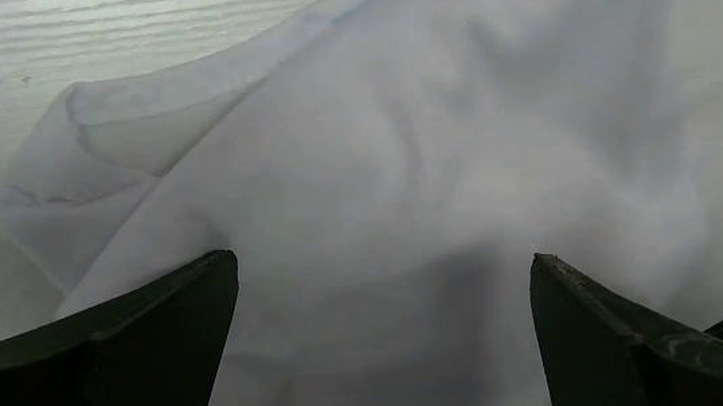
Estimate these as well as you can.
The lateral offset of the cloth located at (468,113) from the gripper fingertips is 3 centimeters to the right.
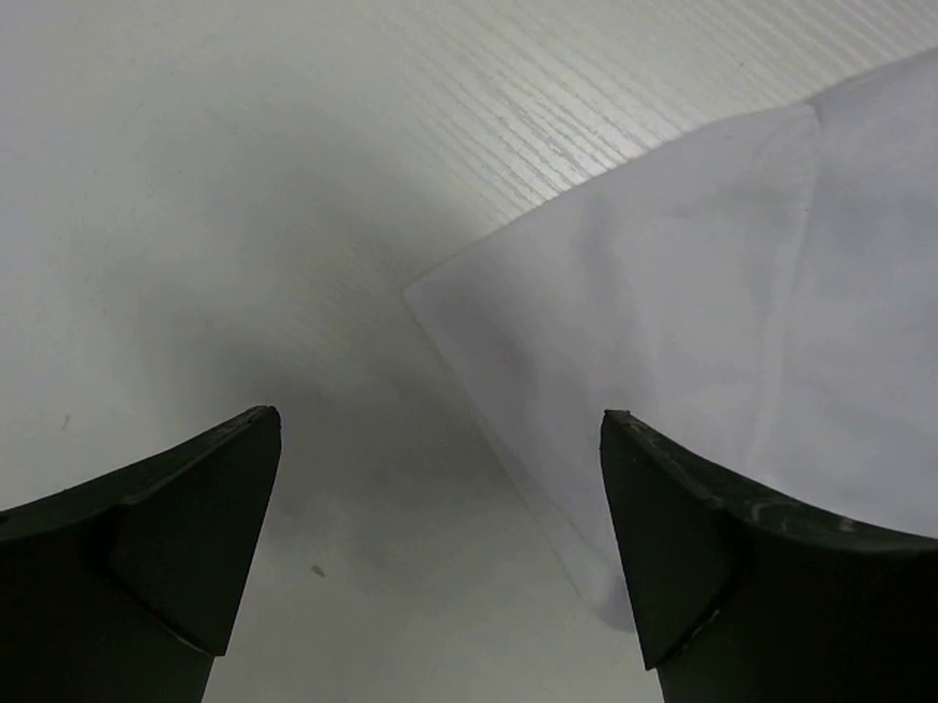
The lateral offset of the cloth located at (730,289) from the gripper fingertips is 10 centimeters to the right.
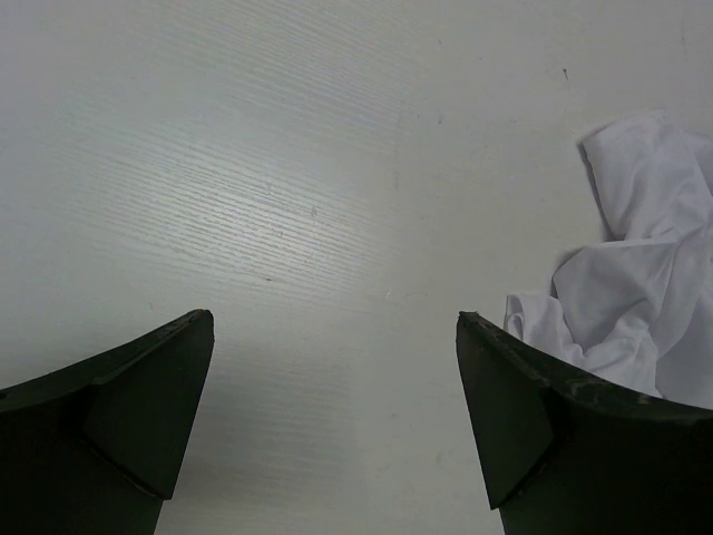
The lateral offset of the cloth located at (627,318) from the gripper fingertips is 20 centimeters to the right.
